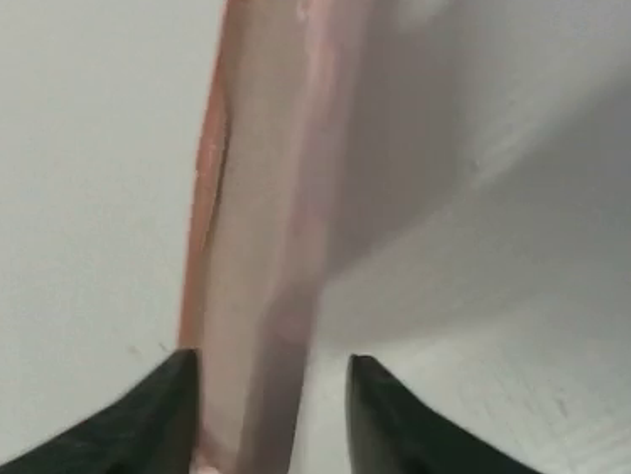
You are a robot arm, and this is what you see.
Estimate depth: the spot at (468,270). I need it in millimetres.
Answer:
198 millimetres
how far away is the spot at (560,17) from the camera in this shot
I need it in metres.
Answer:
0.176 metres
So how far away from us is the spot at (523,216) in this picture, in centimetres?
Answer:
18.8 centimetres
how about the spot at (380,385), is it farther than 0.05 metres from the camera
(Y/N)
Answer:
Y
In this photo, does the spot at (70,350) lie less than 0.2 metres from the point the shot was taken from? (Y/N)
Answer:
N
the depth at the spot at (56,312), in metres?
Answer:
0.285 metres
